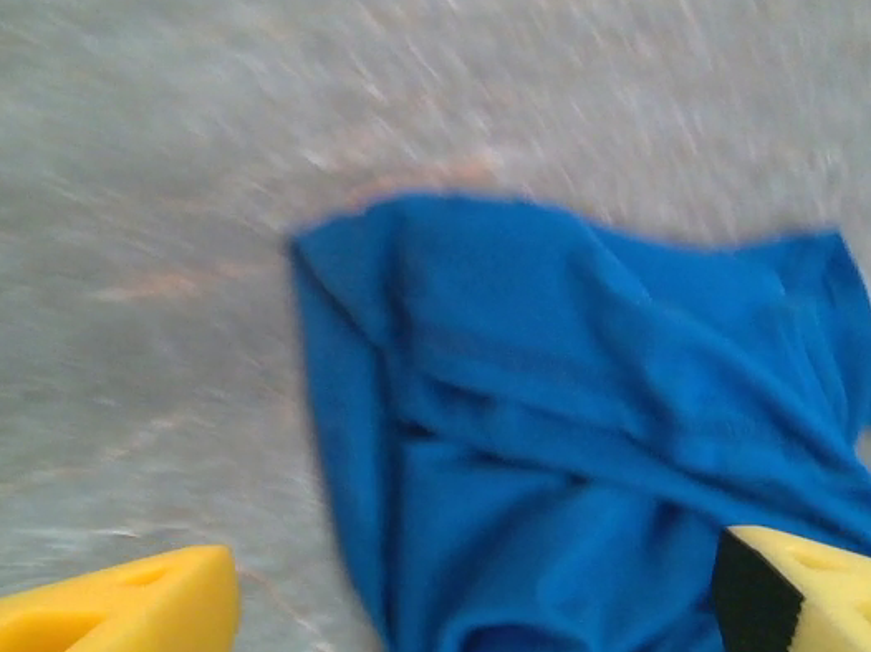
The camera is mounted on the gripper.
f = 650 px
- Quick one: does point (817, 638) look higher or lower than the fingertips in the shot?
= lower
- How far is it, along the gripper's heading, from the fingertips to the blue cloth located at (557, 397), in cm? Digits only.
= 13.7
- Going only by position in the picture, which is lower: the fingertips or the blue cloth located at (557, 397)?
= the fingertips
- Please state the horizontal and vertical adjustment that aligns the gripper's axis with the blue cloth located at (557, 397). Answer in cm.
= 3.1 to the right, 6.0 down
